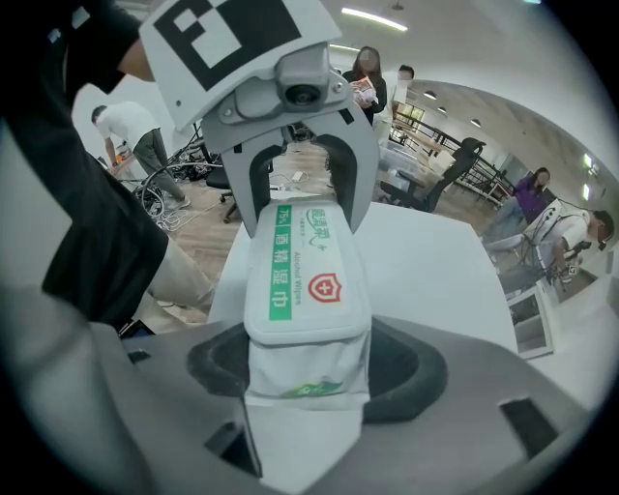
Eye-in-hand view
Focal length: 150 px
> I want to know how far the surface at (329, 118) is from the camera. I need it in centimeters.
around 9.0 cm
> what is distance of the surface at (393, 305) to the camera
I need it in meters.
around 0.318 m
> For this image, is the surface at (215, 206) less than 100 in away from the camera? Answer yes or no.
yes
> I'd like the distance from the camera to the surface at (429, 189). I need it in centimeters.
around 105.4 cm
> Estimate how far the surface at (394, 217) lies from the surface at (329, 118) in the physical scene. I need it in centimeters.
around 49.5 cm
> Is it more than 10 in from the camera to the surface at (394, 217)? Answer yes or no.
yes
